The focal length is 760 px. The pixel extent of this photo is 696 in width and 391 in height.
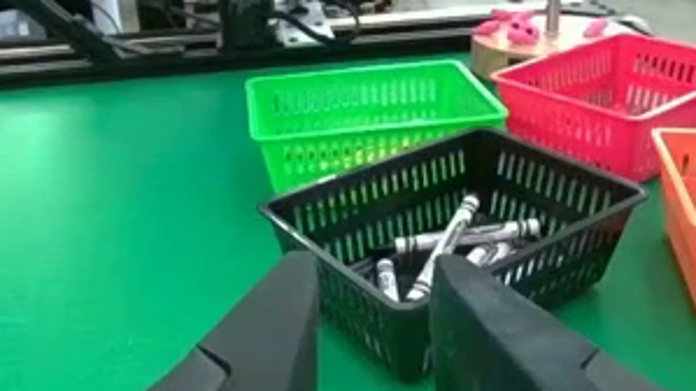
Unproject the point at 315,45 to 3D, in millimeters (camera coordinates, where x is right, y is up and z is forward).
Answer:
(-35, 156, 777)

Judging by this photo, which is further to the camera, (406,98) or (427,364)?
(406,98)

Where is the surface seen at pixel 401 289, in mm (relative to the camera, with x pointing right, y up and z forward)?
(28, -50, 412)

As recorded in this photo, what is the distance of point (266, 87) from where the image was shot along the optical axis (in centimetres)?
57.6

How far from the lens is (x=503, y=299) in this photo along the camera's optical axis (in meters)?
0.09

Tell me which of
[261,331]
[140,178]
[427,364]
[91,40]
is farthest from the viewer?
[91,40]

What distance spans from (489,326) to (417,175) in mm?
374

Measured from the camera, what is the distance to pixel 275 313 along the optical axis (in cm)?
8.2

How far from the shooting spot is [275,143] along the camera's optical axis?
18.92 inches

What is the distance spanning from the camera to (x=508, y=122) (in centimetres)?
56.8

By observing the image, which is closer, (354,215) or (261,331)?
(261,331)

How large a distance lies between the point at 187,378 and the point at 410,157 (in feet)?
1.26

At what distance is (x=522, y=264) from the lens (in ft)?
1.15

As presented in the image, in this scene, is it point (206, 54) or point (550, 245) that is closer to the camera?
point (550, 245)

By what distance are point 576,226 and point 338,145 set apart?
17.3 cm

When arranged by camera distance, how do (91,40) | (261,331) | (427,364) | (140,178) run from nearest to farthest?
(261,331)
(427,364)
(140,178)
(91,40)

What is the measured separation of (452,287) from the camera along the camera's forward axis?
0.09 m

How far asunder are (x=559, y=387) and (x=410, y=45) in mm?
748

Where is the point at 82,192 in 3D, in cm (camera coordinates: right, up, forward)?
(-20.0, 0.3, 55.4)

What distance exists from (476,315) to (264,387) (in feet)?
0.09

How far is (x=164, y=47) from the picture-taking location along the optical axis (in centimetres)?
78.1

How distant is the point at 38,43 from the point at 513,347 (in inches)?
32.57

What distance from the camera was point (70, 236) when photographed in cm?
50.1
